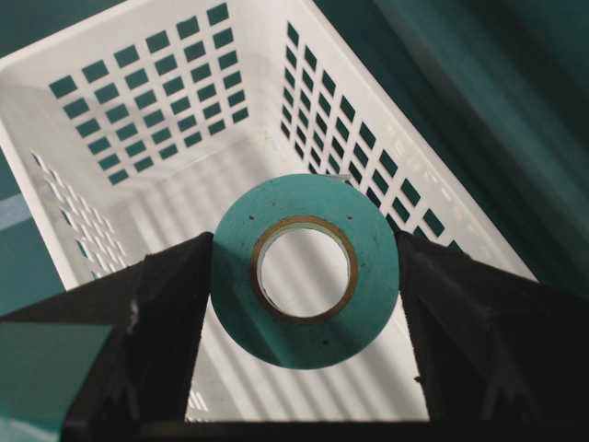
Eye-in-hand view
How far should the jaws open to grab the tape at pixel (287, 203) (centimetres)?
It's about 4.6 centimetres across.

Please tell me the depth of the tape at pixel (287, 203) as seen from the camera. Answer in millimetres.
The camera is 161 millimetres from the tape at pixel (287, 203).

